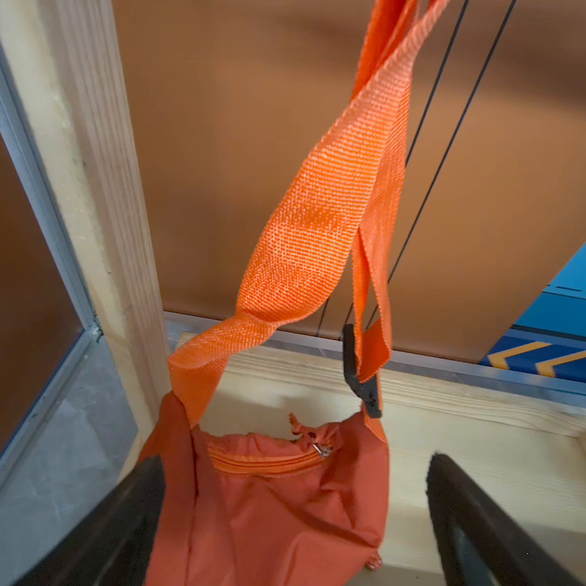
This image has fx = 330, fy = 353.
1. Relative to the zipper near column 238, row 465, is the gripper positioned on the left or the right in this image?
Right
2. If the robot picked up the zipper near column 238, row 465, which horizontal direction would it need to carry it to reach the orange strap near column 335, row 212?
Right
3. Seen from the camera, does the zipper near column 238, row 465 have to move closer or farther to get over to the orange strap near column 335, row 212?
Closer
